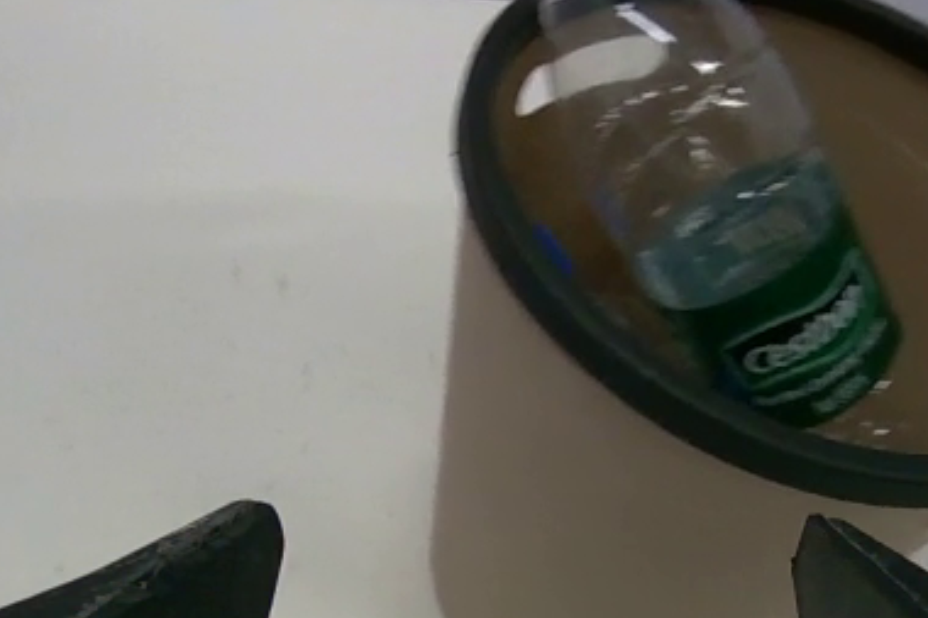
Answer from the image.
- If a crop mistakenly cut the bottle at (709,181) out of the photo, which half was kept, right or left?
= left
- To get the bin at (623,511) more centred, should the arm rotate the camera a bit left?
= no
